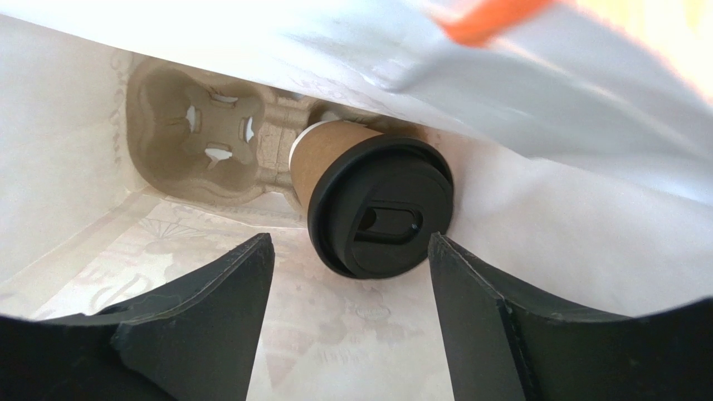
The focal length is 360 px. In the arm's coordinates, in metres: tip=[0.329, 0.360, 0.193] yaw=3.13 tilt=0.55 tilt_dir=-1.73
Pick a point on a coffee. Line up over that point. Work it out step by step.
Coffee: pixel (372, 209)
Spot straight below the gripper: (345, 211)
Gap right in the picture: about 0.014 m
Gap up in the picture: about -0.001 m
Picture right, in the arm's axes = (cos(yaw), sin(yaw)) = (cos(3.13), sin(3.13)) = (-1.000, 0.012)
Picture up, in the arm's axes = (-sin(yaw), cos(yaw)) = (-0.012, -1.000)
Move = gap right * picture right + gap up * picture up = 0.014 * (-1.000, 0.012) + (-0.001) * (-0.012, -1.000) = (-0.014, 0.001) m
New position = tip + move = (0.329, 0.360) + (-0.014, 0.001) = (0.315, 0.361) m
Distance to move = sqrt((-0.014)^2 + 0.001^2) = 0.014 m
Already lined up (within 0.02 m)? 0.014 < 0.02, so yes
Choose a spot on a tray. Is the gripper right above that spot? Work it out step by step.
Tray: pixel (196, 138)
Spot straight below the gripper: (345, 211)
Gap right in the picture: about -0.116 m
Gap up in the picture: about 0.016 m
Picture right, in the arm's axes = (cos(yaw), sin(yaw)) = (cos(3.13), sin(3.13)) = (-1.000, 0.012)
Picture up, in the arm's axes = (-sin(yaw), cos(yaw)) = (-0.012, -1.000)
Move = gap right * picture right + gap up * picture up = -0.116 * (-1.000, 0.012) + 0.016 * (-0.012, -1.000) = (0.116, -0.017) m
New position = tip + move = (0.329, 0.360) + (0.116, -0.017) = (0.445, 0.343) m
Distance to move = sqrt(0.116^2 + (-0.017)^2) = 0.117 m
Lined up (within 0.02 m)? 0.117 >= 0.02, so no
